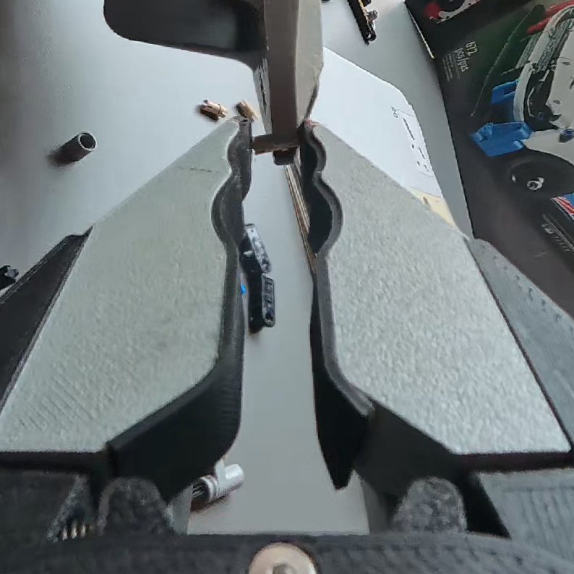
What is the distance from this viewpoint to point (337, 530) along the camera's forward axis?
9.66 inches

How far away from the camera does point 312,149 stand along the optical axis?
0.122m

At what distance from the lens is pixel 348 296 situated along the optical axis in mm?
86

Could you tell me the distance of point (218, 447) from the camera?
7.9cm

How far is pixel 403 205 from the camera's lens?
10.3 centimetres

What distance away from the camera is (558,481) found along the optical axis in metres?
0.067

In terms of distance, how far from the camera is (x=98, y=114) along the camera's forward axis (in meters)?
0.206

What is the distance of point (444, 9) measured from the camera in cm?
55.4

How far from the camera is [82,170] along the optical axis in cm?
19.4
